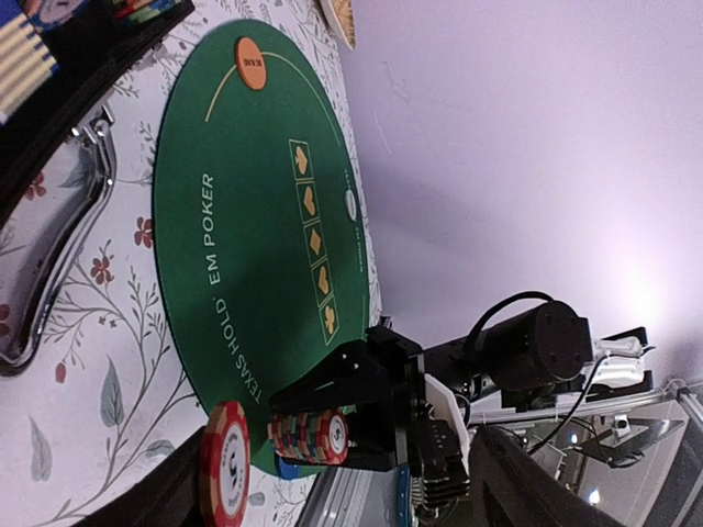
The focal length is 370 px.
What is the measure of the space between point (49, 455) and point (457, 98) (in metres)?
0.74

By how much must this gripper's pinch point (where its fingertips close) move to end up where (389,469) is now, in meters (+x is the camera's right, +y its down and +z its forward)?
(0.029, 0.099, 0.145)

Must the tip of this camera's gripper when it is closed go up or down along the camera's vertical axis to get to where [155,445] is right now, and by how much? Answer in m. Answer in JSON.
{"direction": "down", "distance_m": 0.043}

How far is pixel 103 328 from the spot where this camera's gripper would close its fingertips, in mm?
121

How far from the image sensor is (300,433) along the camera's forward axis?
8.55 inches

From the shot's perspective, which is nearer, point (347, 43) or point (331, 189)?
point (331, 189)

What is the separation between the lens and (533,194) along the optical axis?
66.0 cm

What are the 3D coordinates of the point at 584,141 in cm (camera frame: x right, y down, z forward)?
(46.0, -22.8, 60.5)

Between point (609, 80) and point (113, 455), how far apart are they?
0.87m

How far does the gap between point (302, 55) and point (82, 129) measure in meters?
0.38

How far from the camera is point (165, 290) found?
182mm

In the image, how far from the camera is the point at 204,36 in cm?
22.8

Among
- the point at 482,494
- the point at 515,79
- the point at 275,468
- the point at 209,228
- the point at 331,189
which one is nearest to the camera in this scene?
the point at 482,494

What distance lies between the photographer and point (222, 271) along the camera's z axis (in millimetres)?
235

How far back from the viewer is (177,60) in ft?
0.66

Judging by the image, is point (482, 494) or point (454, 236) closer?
point (482, 494)

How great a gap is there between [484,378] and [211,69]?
310 millimetres

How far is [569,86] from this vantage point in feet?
1.92

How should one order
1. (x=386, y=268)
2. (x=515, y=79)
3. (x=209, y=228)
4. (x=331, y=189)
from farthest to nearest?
(x=386, y=268) > (x=515, y=79) > (x=331, y=189) > (x=209, y=228)

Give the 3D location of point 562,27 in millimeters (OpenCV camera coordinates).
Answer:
(420, -452, 556)

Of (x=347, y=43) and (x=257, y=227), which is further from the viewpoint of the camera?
(x=347, y=43)

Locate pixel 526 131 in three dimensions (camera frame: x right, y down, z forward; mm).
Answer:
(339, -242, 631)

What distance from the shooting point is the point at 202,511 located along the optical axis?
71 millimetres

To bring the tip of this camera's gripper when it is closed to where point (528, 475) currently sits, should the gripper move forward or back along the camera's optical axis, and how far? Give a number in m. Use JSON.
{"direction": "back", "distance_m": 0.030}

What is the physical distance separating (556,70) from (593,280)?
43.0 cm

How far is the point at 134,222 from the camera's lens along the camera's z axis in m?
0.17

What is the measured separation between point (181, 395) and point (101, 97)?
0.15m
